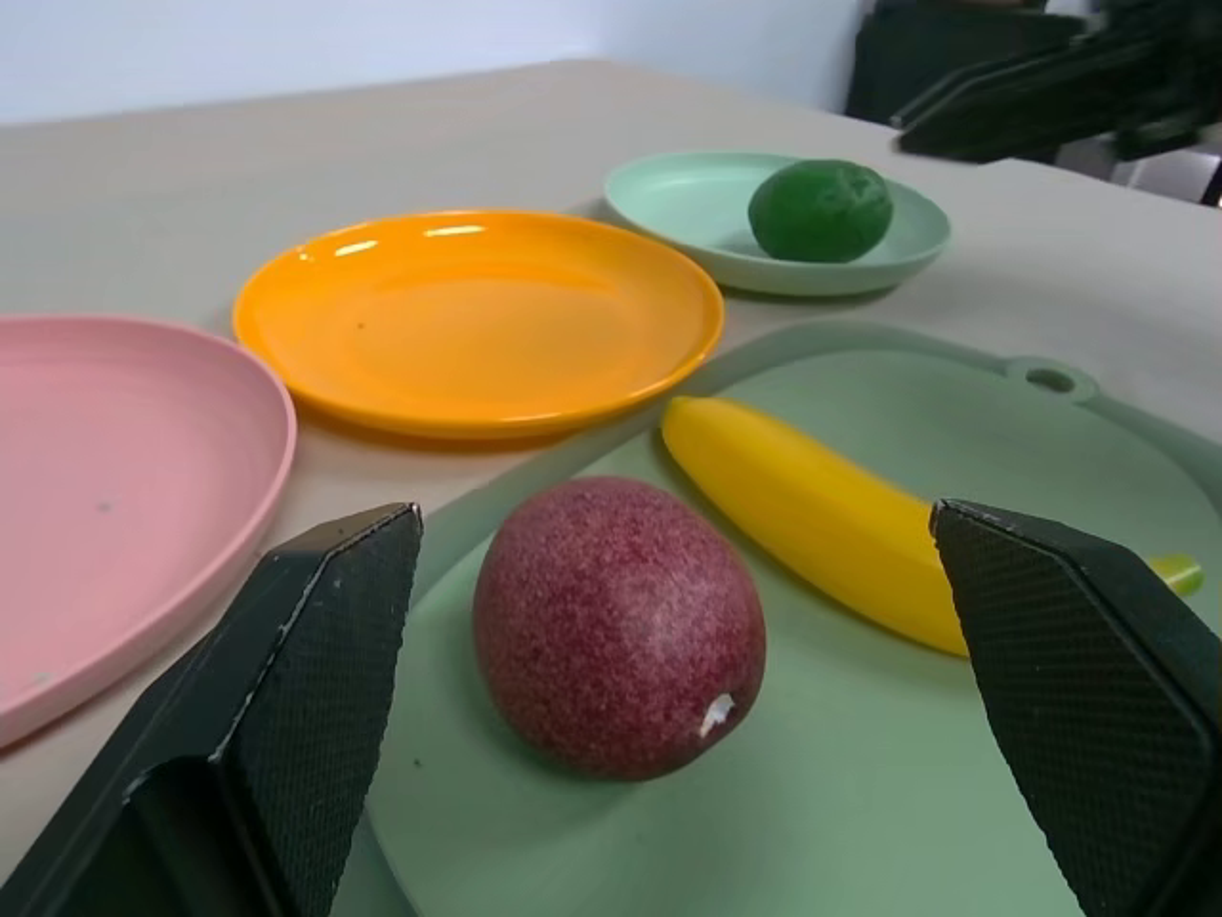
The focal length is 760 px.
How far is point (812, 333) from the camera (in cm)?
34.4
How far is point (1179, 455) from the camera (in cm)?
27.5
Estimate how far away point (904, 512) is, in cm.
20.3
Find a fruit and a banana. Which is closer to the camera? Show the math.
Fruit: at (825, 209), depth ~ 36.9 cm
Banana: at (846, 530), depth ~ 20.4 cm
Compare the depths: 20.4 < 36.9
Closer to the camera: banana
